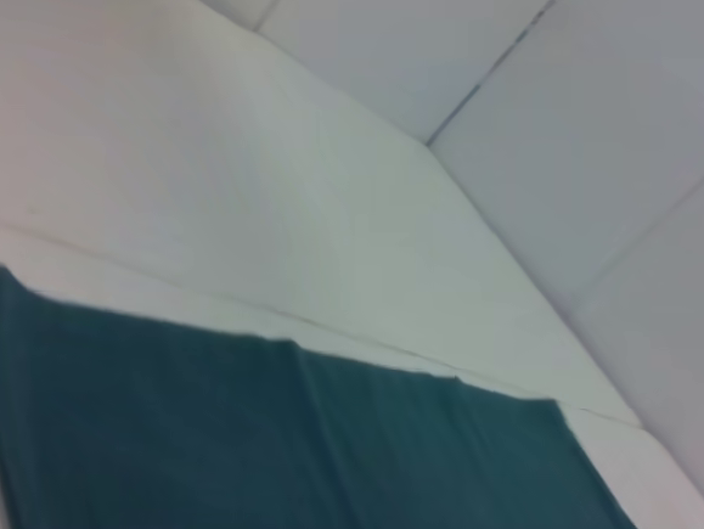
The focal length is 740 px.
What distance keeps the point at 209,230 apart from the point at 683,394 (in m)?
0.66

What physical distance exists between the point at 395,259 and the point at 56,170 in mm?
373

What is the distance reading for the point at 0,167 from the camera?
15.18 inches

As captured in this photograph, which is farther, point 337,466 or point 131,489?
point 337,466

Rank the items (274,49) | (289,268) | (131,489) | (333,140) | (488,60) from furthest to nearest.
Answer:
1. (488,60)
2. (274,49)
3. (333,140)
4. (289,268)
5. (131,489)

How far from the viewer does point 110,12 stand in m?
0.67

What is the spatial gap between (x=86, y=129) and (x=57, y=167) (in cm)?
6.5

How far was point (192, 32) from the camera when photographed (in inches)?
31.72

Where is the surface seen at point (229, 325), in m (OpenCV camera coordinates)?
(-0.071, 0.035, 0.426)

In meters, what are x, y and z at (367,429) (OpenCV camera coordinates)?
(0.009, 0.100, 0.445)

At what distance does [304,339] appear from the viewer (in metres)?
0.48

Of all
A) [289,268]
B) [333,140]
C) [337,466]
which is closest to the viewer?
[337,466]

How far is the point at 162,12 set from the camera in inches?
30.69

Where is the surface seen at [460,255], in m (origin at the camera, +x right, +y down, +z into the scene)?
(0.132, -0.010, 0.906)

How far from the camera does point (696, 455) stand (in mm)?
871

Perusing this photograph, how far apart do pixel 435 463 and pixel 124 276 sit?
0.23m

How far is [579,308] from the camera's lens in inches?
40.21

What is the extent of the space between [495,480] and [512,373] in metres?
0.21

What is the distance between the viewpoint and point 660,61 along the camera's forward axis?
104.3 centimetres

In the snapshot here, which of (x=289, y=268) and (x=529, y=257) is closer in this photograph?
(x=289, y=268)

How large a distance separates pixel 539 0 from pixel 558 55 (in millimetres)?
96

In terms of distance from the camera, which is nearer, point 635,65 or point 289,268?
point 289,268

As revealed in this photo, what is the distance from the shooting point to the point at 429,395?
21.32 inches
